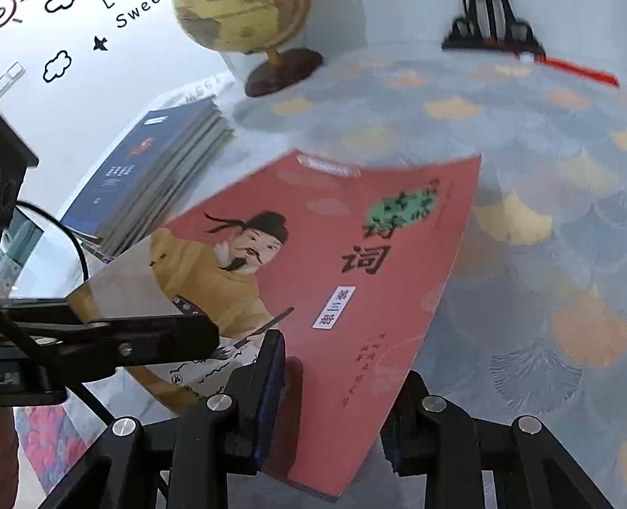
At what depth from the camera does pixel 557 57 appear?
283 millimetres

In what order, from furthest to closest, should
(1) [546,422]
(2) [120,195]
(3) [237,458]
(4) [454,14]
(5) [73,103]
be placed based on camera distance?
(5) [73,103] → (4) [454,14] → (2) [120,195] → (1) [546,422] → (3) [237,458]

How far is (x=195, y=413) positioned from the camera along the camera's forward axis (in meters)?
0.071

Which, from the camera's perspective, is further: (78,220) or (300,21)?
(300,21)

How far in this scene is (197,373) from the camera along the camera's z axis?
0.430 feet

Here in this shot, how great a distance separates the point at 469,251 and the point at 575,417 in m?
0.121

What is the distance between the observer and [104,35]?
1.104m

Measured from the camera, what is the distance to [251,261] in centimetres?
16.5

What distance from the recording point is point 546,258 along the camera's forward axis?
162mm

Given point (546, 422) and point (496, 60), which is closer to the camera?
point (546, 422)

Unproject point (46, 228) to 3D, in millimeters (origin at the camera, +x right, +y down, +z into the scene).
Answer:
(-632, -64, 566)

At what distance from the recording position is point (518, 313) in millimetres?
152

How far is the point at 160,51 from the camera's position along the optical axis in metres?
1.412

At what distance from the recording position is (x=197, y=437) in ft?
0.205

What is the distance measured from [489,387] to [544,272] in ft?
0.256

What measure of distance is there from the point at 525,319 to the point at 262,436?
15.2 centimetres

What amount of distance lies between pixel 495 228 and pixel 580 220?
0.068 m

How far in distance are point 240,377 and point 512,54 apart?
0.484m

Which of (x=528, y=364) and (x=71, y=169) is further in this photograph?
(x=71, y=169)

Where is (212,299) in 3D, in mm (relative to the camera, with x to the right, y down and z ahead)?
(-50, 22, 152)

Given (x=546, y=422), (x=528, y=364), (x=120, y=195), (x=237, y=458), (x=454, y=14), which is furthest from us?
(x=454, y=14)

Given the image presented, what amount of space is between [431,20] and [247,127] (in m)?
0.328

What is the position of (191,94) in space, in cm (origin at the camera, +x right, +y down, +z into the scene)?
(-27.6, -36.0, 62.7)
